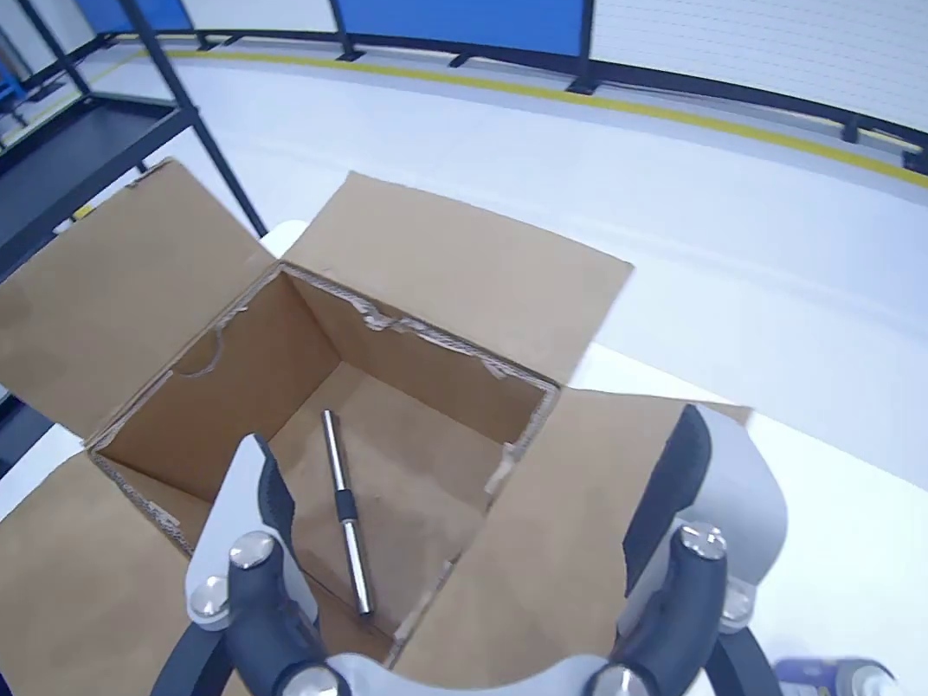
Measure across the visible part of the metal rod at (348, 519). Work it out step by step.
True size: about 21.7 cm
Opposite edges: (326, 409), (368, 615)
Apparent size = sqrt((368 - 326)^2 + (615 - 409)^2) = 210 px
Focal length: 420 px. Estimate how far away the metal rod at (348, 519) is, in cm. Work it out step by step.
Distance = focal length * true size / apparent size = 420 * 21.7 / 210 = 43.4 cm
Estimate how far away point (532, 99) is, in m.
2.059
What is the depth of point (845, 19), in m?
1.376
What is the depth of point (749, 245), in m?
1.460
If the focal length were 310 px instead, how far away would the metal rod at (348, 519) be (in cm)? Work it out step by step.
Distance = focal length * true size / apparent size = 310 * 21.7 / 210 = 32.0 cm
